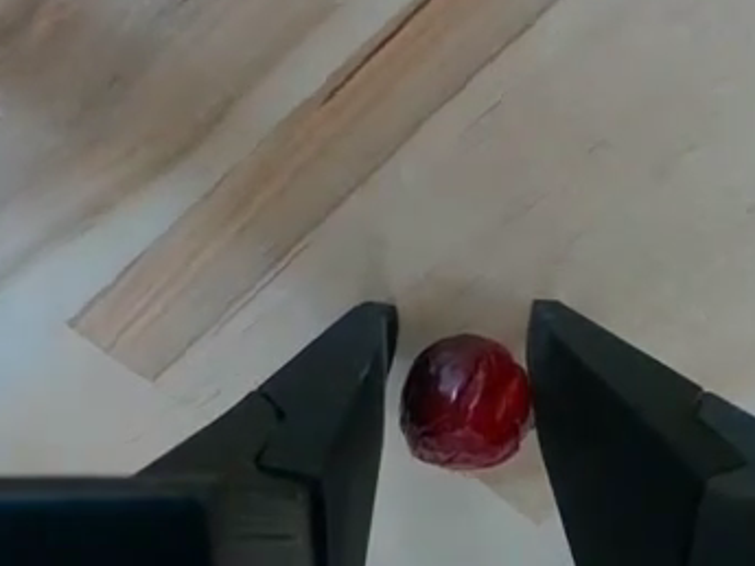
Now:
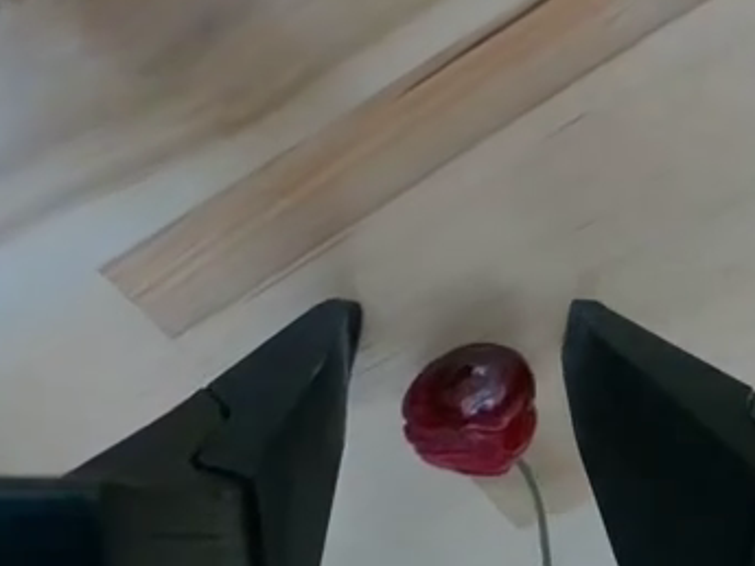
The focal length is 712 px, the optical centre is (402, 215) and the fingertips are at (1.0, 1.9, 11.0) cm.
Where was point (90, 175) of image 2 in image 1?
[42, 231]
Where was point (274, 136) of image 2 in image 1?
[207, 167]
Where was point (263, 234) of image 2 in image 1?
[218, 264]
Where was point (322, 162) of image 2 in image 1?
[260, 183]
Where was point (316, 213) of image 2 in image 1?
[263, 235]
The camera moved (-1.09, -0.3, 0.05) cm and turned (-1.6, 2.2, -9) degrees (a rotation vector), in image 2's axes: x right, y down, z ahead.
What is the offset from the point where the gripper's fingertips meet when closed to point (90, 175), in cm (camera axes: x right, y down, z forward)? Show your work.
In image 1: (42, 231)
Lens distortion: small
With the camera's turn undone = (42, 231) rotated by (1.6, -2.2, 9) degrees = (10, 151)
Parallax in x = 10 - 90 = -80 px
Pixels from centre = 10 - 402 = -392 px
Depth = (focal length * move right - pixels from centre * move ahead) / parallax = (712 * (-1.09) - (-392) * 0.05) / (-80) = (-776.08 - (-19.6)) / (-80) = -756.48 / (-80) = 9.5 cm
Right of the camera = (x - centre x) * depth / focal length = (90 - 402) * 9.5 / 712 = -4.2 cm
Down from the camera = (y - centre y) * depth / focal length = (175 - 215) * 9.5 / 712 = -0.5 cm
From the fingertips = (right, down, depth) - fingertips = (-4.2, -0.5, 9.5) - (1.0, 1.9, 11.0) = (-5.2, -2.4, -1.5) cm
Between the fingers? no
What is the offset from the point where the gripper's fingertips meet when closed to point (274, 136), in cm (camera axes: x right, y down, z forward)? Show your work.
In image 1: (207, 167)
Lens distortion: small
With the camera's turn undone = (207, 167) rotated by (1.6, -2.2, 9) degrees = (188, 114)
Parallax in x = 188 - 274 = -86 px
Pixels from centre = 188 - 402 = -214 px
Depth = (focal length * move right - pixels from centre * move ahead) / parallax = (712 * (-1.09) - (-214) * 0.05) / (-86) = (-776.08 - (-10.7)) / (-86) = -765.38 / (-86) = 8.9 cm
Right of the camera = (x - centre x) * depth / focal length = (274 - 402) * 8.9 / 712 = -1.6 cm
Down from the camera = (y - centre y) * depth / focal length = (136 - 215) * 8.9 / 712 = -1.0 cm
From the fingertips = (right, down, depth) - fingertips = (-1.6, -1.0, 8.9) - (1.0, 1.9, 11.0) = (-2.6, -2.9, -2.1) cm
Between the fingers? no
